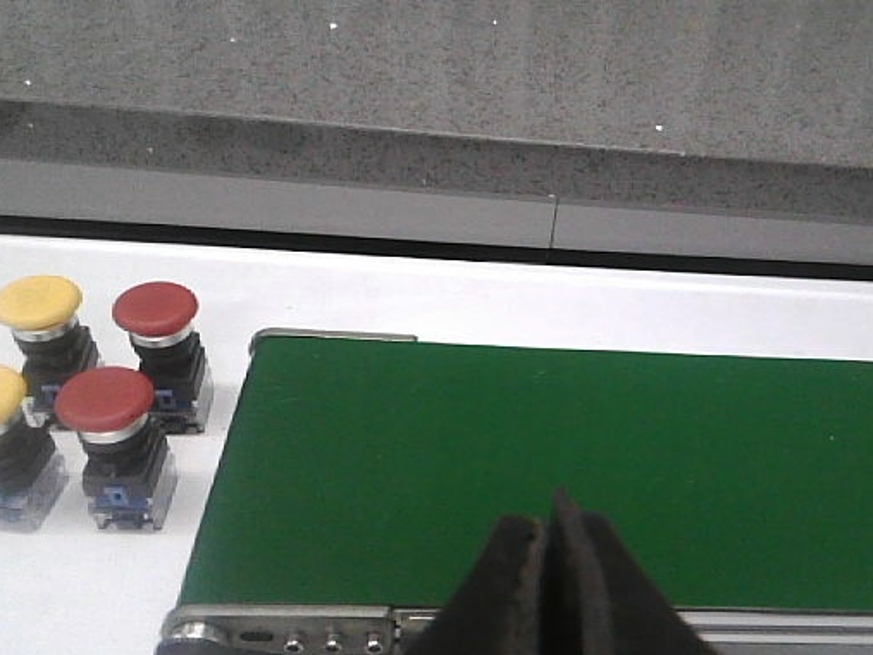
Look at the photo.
Answer: to be horizontally centred in the photo, the yellow button near (35, 302) moves right.
Compared with the jaws, the red button near (157, 309) is further to the left in the image.
